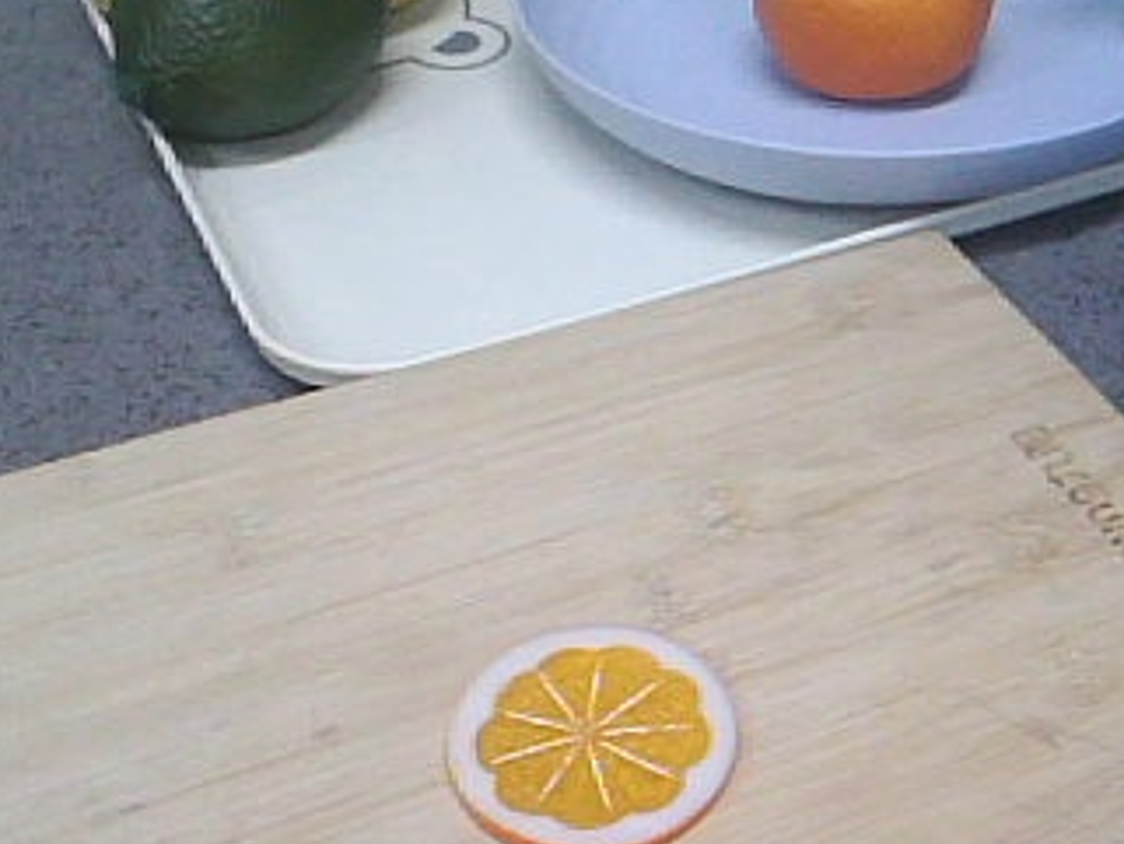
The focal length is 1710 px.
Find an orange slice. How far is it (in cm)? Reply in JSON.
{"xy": [597, 740], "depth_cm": 34.0}
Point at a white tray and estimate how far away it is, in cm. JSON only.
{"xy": [449, 215], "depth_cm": 49.6}
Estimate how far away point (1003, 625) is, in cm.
36.9
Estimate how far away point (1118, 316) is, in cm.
46.8
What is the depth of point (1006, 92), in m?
0.54
